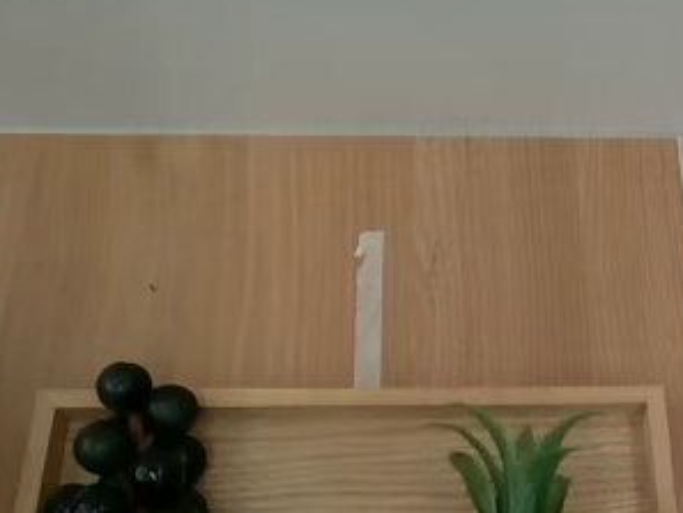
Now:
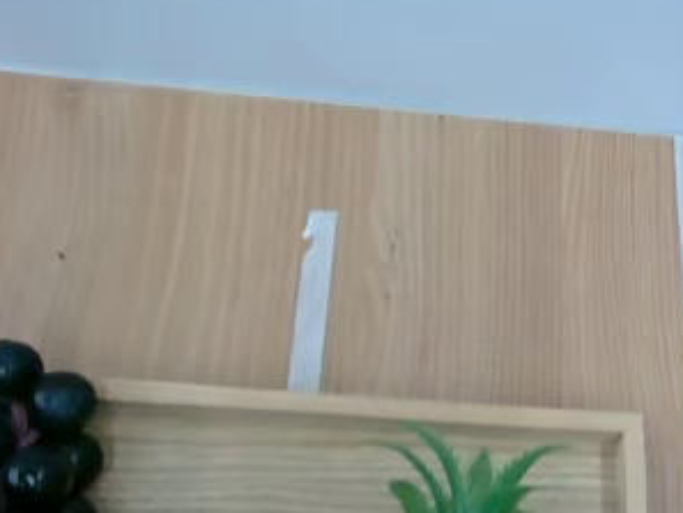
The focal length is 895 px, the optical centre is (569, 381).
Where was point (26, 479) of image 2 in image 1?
[149, 475]
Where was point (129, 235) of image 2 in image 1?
[208, 266]
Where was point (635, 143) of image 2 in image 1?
[642, 147]
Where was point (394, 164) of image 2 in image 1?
[429, 184]
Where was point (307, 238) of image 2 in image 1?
[359, 255]
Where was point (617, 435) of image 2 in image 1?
[642, 406]
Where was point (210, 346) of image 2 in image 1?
[285, 355]
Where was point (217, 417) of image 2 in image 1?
[297, 415]
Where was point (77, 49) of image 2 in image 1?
[150, 109]
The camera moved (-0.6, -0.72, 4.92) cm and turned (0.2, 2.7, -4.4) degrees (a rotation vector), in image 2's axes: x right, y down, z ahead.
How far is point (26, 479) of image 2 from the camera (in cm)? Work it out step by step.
In image 1: (149, 475)
Lens distortion: too large to triangulate
Estimated depth ≈ 27.7 cm
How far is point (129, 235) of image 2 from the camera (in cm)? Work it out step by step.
In image 1: (208, 266)
Lens distortion: small
Corrected for the turn = (208, 266) rotated by (-0.2, -2.7, 4.4) degrees = (168, 237)
Shift in x = 168 − 129 = 39 px
Pixels from centre = 168 − 569 = -401 px
Depth = (focal length × move right − pixels from centre × move ahead) ÷ shift = (895 × (-0.6) − (-401) × 4.92) ÷ 39 = (-537 − (-1972.92)) ÷ 39 = 1435.92 ÷ 39 = 36.8 cm
